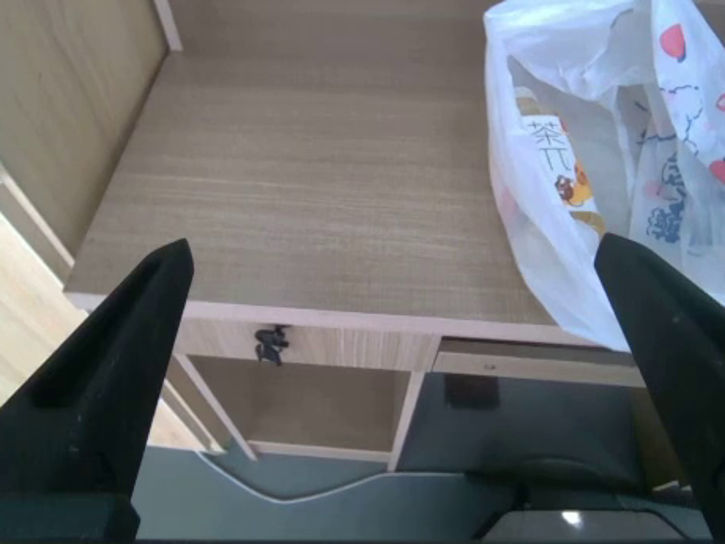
What distance separates the bag at <659, 172> from the camera? Don't use digits.
four hundred ninety-one millimetres
Guess how far the point at <246, 298> is from the lens. Don't use digits.
four hundred sixteen millimetres
i need the depth for the point at <248, 111>
Don't use digits.
five hundred forty millimetres
Where along the depth axis is the point at <325, 500>, counting from the camera? Don't use digits.
nine hundred ninety-nine millimetres
